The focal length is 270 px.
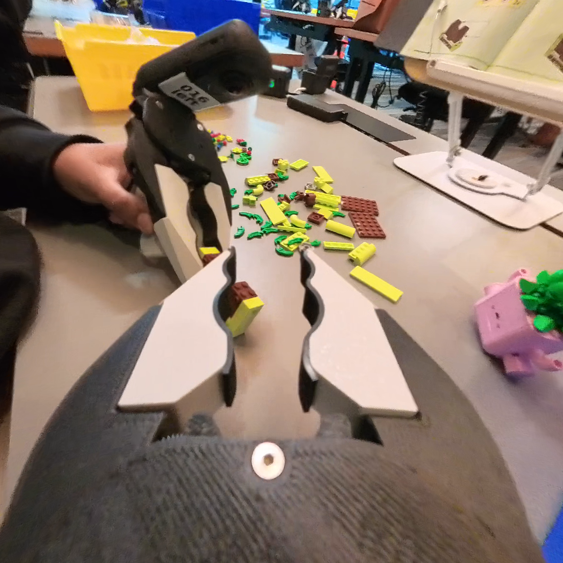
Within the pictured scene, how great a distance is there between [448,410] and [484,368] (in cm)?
19.2

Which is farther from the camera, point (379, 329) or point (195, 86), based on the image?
point (195, 86)

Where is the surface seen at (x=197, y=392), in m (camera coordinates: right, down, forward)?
(-0.021, 0.027, 0.066)

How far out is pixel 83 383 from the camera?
66 mm

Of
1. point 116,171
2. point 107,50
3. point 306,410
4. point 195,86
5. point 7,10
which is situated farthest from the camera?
point 7,10

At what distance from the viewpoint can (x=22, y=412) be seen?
0.15 metres

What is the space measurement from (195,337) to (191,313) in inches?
0.45

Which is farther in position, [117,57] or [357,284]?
[117,57]

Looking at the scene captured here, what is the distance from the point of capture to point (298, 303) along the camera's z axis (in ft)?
0.76

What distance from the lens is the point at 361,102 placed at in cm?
237.1

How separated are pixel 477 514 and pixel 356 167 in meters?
0.47

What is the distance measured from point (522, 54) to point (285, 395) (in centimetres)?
44.5

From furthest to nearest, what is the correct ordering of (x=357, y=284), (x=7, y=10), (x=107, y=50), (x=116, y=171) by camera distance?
(x=7, y=10) > (x=107, y=50) > (x=357, y=284) > (x=116, y=171)

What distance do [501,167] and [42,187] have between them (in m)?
0.72

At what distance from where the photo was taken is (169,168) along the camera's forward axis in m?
0.20

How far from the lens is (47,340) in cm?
17.9

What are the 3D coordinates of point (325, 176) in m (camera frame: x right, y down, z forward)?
(0.065, -0.157, 0.403)

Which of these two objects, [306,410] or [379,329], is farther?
[306,410]

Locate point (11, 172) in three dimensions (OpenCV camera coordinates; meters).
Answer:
(-0.236, -0.095, 0.221)

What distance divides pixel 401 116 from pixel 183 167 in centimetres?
358.2

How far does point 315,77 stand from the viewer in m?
0.73

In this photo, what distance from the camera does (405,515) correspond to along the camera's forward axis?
4.5 centimetres

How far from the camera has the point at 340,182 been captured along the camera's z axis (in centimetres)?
40.2
